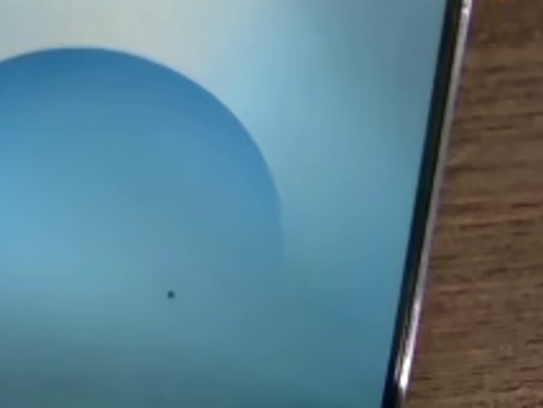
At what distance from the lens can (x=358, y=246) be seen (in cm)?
8.4

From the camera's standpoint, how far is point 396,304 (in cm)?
8.8

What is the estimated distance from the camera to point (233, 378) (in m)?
0.085

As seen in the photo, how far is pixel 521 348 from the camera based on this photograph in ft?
0.356

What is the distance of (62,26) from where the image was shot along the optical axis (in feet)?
0.231

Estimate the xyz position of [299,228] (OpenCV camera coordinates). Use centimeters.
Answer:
(0.2, 0.2, 8.2)

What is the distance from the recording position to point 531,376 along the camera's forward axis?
0.110 m

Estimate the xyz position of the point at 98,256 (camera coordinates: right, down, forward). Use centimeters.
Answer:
(-1.6, 0.5, 7.7)

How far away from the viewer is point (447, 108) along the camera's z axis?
0.084 meters

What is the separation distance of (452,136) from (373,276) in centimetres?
2.1

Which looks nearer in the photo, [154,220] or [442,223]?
[154,220]

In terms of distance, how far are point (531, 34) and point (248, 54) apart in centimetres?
3.5

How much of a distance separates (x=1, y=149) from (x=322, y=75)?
3.0 centimetres

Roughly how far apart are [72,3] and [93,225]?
2.1cm

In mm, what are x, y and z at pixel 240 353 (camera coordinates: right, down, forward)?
(-3, 15, 84)

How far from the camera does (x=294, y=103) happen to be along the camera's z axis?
3.08 inches

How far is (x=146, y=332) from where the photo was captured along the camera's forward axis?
0.081 metres

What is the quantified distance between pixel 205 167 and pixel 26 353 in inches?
0.99

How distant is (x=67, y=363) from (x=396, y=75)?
0.136 ft
